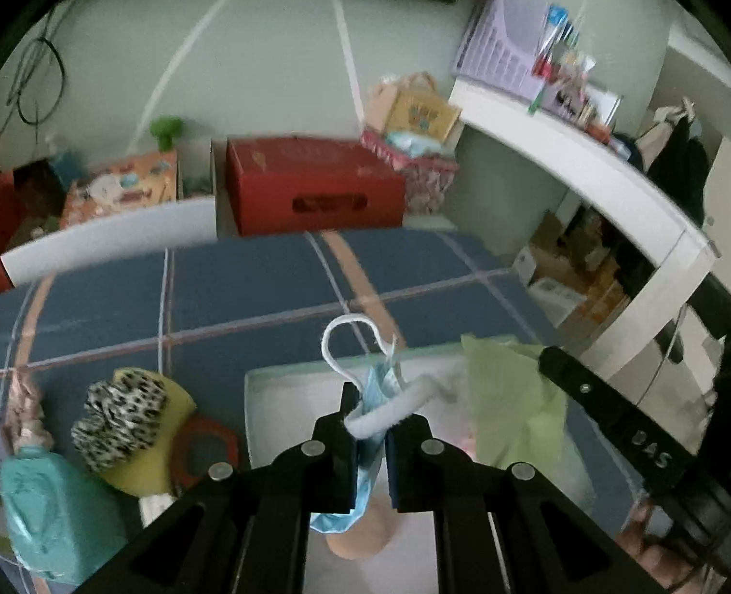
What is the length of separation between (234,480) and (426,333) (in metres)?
0.294

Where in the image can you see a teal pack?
(50,509)

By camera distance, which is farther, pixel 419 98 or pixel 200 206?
pixel 419 98

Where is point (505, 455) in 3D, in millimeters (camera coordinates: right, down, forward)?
(85, 95, 146)

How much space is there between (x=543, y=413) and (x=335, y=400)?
0.168 metres

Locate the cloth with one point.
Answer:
(508, 408)

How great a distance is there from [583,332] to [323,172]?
1478mm

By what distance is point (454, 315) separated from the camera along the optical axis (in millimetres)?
370

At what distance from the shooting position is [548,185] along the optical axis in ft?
4.216

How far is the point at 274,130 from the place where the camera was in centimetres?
61.1

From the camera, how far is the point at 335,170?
20.30 inches

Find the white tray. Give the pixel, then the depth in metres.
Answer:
(281, 398), 0.233 metres

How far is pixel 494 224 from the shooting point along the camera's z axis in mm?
1308

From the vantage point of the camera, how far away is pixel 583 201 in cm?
136.3

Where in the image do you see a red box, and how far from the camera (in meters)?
(310, 186), 0.491 meters

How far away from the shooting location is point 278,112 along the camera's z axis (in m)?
0.583

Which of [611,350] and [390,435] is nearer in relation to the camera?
[390,435]

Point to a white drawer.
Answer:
(113, 229)

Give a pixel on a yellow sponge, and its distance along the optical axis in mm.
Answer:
(170, 437), 166 mm

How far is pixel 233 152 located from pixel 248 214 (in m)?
0.174

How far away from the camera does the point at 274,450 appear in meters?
0.200

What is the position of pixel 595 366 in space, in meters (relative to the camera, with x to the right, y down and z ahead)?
(0.479, 0.136, 0.467)

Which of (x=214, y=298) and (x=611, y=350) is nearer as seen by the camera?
(x=214, y=298)
